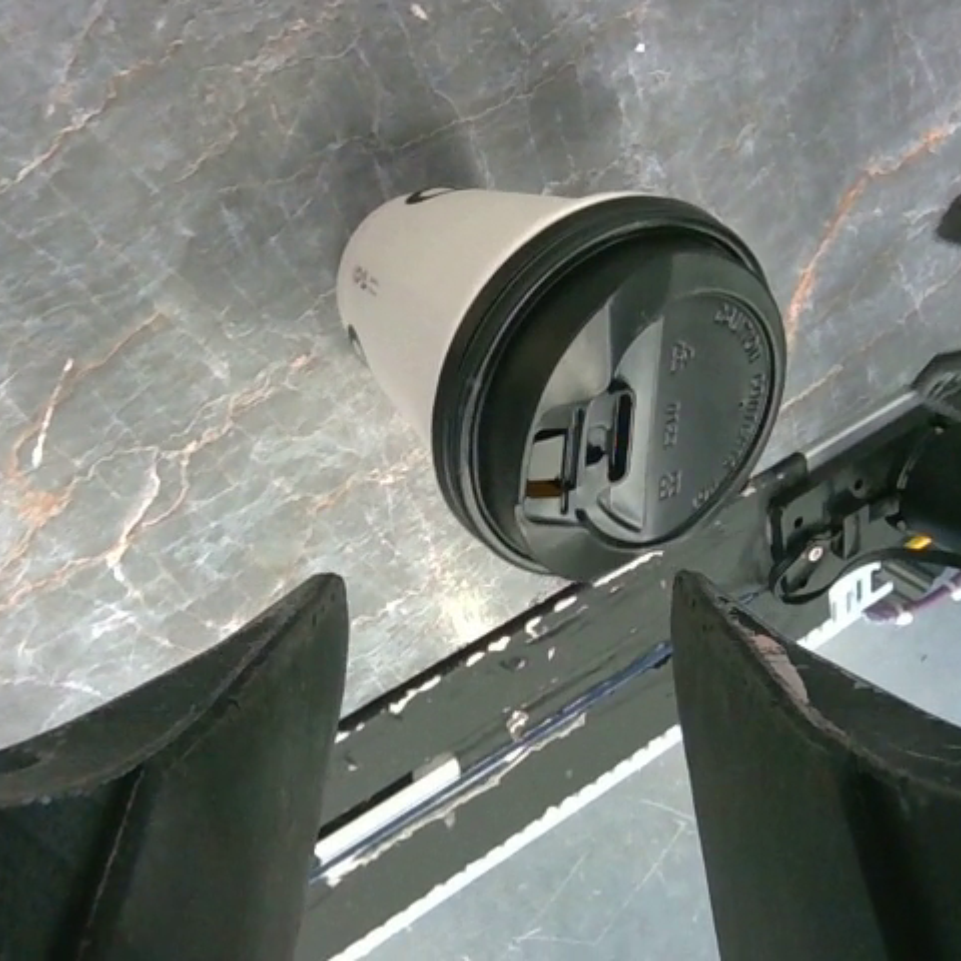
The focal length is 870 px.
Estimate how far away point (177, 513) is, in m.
0.28
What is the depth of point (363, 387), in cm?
28.9
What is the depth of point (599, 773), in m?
0.43
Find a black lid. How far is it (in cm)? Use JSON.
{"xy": [611, 375], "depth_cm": 17.5}
